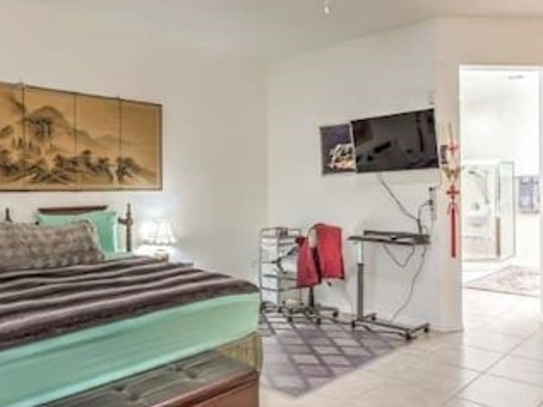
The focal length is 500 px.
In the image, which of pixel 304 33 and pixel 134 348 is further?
pixel 304 33

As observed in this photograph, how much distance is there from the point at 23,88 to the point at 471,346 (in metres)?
4.30

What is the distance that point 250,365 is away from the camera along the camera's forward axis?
291 cm

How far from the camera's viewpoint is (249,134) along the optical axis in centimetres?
608

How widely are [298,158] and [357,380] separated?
2994 mm

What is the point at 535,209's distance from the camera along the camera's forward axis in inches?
316

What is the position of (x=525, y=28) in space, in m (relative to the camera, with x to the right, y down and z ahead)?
(2.39, -1.66, 4.26)

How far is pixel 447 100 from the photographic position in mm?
4405

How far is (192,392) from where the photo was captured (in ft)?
8.35

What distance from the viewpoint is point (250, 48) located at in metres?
5.64

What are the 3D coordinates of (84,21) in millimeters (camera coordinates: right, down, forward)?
(-1647, -1669, 4765)

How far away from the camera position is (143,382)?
268cm

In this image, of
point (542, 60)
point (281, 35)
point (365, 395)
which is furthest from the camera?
point (281, 35)

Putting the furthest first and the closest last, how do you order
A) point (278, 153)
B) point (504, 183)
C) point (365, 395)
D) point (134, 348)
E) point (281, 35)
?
point (504, 183) → point (278, 153) → point (281, 35) → point (365, 395) → point (134, 348)

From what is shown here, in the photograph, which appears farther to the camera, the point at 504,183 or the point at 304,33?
the point at 504,183

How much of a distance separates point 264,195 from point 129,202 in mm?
1726

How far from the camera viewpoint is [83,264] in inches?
157

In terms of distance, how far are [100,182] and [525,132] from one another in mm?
6815

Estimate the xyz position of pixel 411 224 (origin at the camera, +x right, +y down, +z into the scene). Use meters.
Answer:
(1.39, 0.21, 4.73)

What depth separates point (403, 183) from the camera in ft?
15.7

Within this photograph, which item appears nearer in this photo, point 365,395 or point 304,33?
point 365,395

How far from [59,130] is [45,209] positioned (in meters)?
0.69

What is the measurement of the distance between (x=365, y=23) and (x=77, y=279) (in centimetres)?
325
